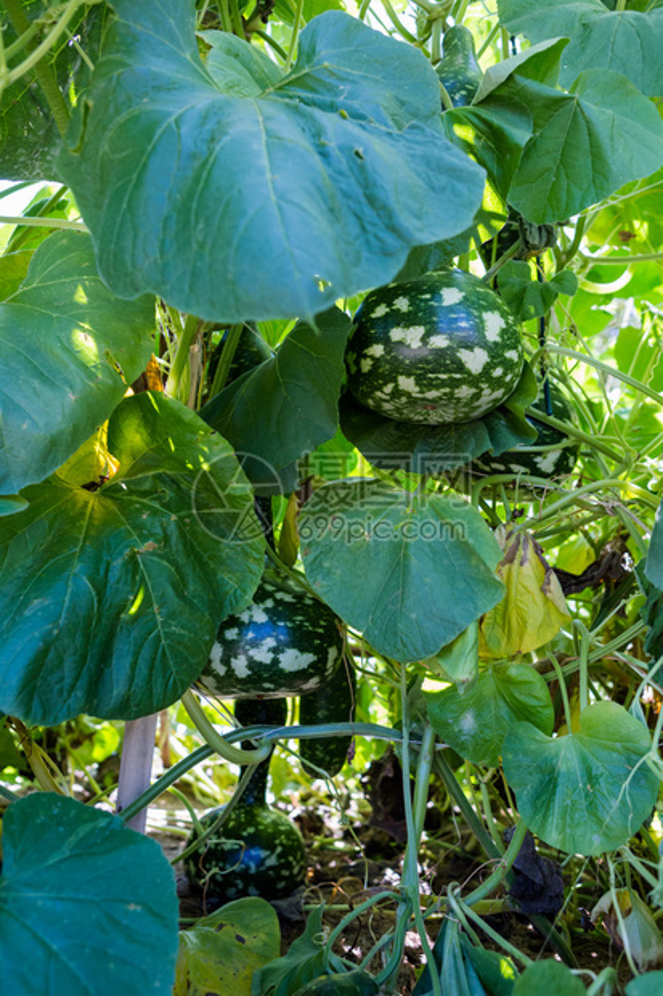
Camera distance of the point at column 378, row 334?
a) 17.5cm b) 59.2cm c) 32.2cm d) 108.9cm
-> d) 108.9cm
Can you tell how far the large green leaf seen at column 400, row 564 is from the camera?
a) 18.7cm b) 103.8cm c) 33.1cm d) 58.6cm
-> b) 103.8cm
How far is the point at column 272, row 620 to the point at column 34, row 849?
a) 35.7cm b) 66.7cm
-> a) 35.7cm
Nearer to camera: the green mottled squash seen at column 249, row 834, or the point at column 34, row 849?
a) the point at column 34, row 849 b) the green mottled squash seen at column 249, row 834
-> a) the point at column 34, row 849
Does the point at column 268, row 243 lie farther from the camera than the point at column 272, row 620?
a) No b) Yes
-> a) No
